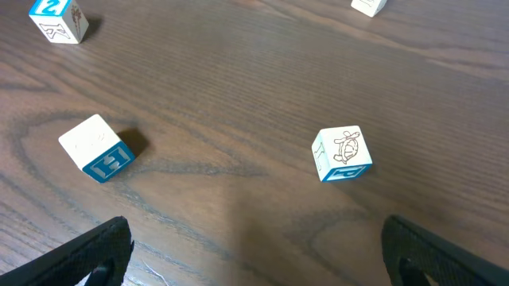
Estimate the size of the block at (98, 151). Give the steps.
Physical size ≈ 4.1 cm
Endpoints: (77, 125), (116, 173)
Apparent size = √((116 − 77)² + (173 − 125)²) = 62 px
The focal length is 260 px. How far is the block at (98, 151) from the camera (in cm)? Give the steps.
Depth = focal length × physical size / apparent size = 260 × 4.1 / 62 = 17.2 cm
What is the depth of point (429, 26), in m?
0.284
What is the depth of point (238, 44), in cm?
25.8
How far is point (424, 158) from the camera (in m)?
0.207
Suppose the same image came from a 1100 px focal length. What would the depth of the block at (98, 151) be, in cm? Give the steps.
Depth = focal length × physical size / apparent size = 1100 × 4.1 / 62 = 72.7 cm
